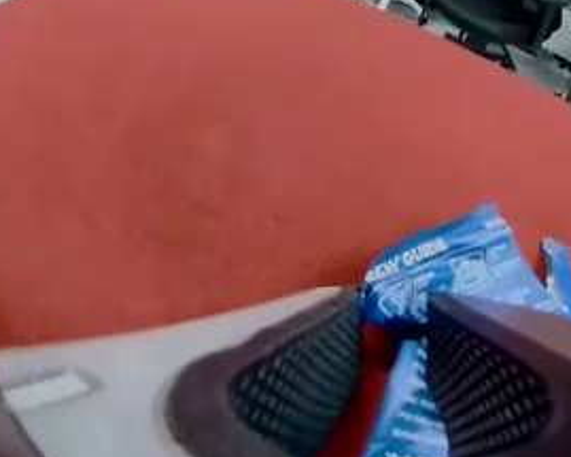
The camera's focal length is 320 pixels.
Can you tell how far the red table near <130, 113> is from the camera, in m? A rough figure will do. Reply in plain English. The red table near <130, 113> sits about 0.20 m away.
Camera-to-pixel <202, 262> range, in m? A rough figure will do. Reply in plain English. Roughly 0.15 m from the viewpoint.
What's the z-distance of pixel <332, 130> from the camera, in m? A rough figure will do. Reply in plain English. Depth: 0.19 m.
